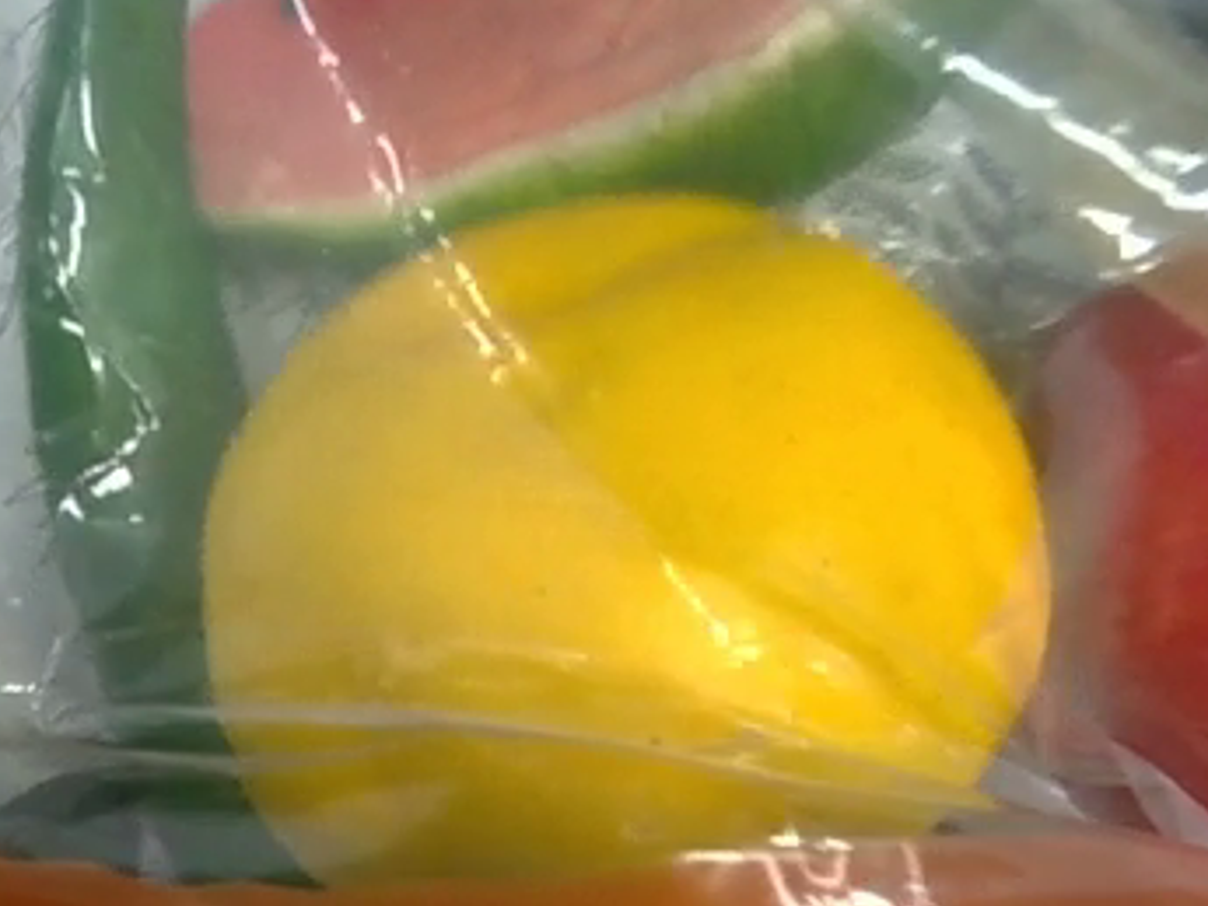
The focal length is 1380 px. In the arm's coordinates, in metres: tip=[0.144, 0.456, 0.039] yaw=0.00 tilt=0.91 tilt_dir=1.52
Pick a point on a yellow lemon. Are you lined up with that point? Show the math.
Yellow lemon: pixel (625, 529)
Where the gripper would land if lowered straight down: (492, 790)
Error right in the picture ≈ 0.009 m
Error up in the picture ≈ 0.025 m
Picture right, in the arm's axes = (cos(yaw), sin(yaw)) = (cos(0.00), sin(0.00)) = (1.000, 0.000)
Picture up, in the arm's axes = (-sin(yaw), cos(yaw)) = (0.000, 1.000)
Move = error right · picture right + error up · picture up = 0.009 · (1.000, 0.000) + 0.025 · (0.000, 1.000) = (0.009, 0.025) m
Target = tip + move = (0.144, 0.456) + (0.009, 0.025) = (0.153, 0.481) m
Length of the move = √(0.009² + 0.025²) = 0.027 m
Lined up (within 0.02 m)? 0.027 ≥ 0.02, so no
